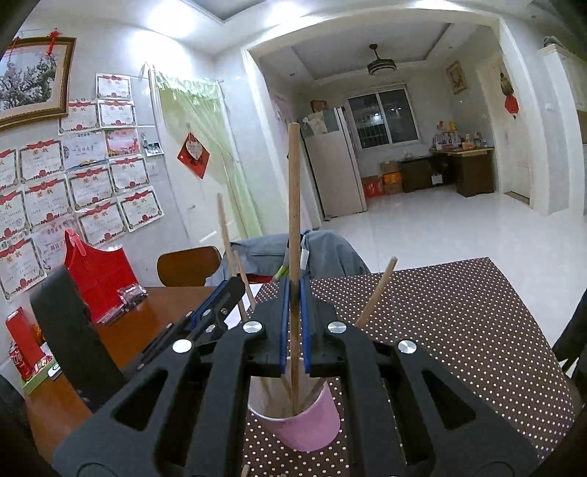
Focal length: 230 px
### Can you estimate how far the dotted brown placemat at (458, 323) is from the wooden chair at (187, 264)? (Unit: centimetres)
About 101.1 centimetres, straight-line.

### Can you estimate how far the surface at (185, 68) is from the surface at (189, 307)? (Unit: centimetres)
About 213.2 centimetres, straight-line.

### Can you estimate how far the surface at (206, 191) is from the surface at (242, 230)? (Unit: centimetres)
About 63.3 centimetres, straight-line.

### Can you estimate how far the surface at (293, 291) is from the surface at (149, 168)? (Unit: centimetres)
About 146.8 centimetres, straight-line.

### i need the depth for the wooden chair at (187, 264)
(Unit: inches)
I'd say 37.4 inches.

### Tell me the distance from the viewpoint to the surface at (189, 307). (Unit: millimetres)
The surface at (189, 307) sits about 599 millimetres away.

